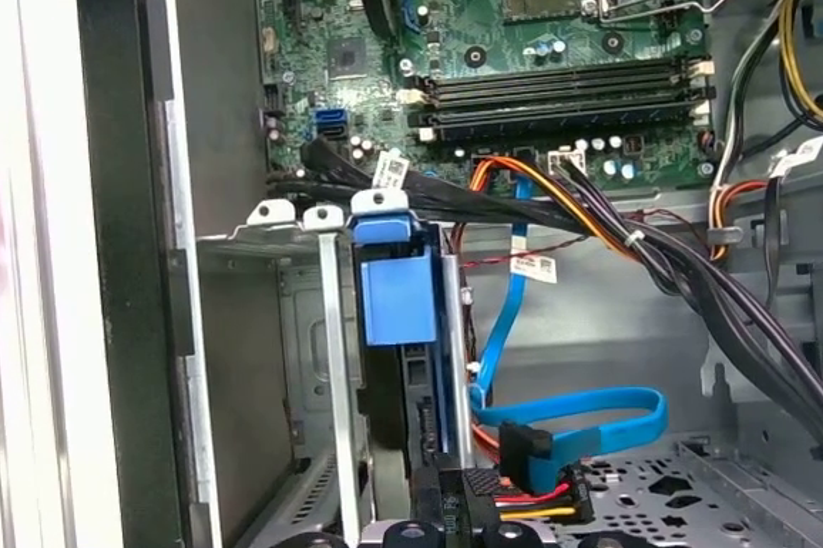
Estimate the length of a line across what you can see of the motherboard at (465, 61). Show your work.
Physical size ≈ 24.1 cm
Edges: (262, 61), (708, 61)
Apparent size = 708 - 262 = 446 px
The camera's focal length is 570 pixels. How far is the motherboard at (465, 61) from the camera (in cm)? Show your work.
Depth = focal length · physical size / apparent size = 570 · 24.1 / 446 = 30.8 cm
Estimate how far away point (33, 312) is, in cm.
35.1
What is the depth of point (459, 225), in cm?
26.2
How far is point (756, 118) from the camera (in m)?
0.310
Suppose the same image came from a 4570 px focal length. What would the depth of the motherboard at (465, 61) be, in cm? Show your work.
Depth = focal length · physical size / apparent size = 4570 · 24.1 / 446 = 246.9 cm
